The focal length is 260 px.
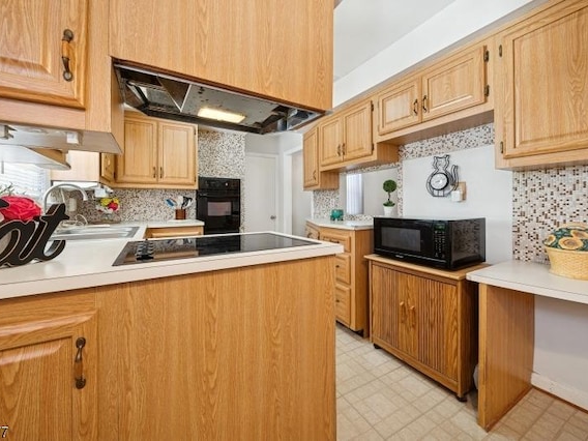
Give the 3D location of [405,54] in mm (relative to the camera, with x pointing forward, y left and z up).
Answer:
(2118, -895, 1347)

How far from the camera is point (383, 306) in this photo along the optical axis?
81.3 inches

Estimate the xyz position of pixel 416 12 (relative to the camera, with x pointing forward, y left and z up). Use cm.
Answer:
(190, -89, 151)

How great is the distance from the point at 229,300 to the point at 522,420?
1796mm

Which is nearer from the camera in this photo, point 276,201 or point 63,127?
point 63,127

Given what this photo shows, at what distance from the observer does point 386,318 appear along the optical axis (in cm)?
204

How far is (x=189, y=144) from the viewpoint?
3234 mm

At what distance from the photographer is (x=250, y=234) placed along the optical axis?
144 cm

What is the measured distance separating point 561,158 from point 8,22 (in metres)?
2.16

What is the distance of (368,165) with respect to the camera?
279cm

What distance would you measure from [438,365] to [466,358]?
0.17m

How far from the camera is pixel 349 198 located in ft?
10.5

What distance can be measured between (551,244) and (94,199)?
13.1ft

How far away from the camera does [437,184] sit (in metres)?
2.15

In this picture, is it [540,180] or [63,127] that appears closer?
[63,127]

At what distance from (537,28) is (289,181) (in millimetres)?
3789

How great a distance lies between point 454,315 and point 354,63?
2.34 m

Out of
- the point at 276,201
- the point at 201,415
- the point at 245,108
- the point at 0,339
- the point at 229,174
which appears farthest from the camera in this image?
the point at 276,201

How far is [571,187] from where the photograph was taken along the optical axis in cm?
157

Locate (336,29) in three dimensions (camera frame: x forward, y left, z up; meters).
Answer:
(2.09, -0.34, 1.55)

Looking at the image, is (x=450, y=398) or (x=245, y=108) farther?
(x=450, y=398)

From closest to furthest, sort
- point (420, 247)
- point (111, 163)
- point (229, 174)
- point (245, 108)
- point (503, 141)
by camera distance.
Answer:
point (245, 108) < point (503, 141) < point (420, 247) < point (111, 163) < point (229, 174)

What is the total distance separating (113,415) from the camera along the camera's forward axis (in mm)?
649
